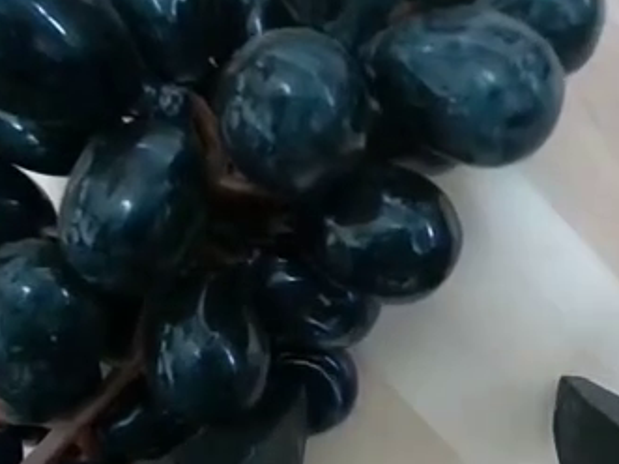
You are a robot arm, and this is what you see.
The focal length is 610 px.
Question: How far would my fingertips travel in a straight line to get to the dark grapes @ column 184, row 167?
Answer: The straight-line distance between the gripper tips and the dark grapes is 0.061 m.

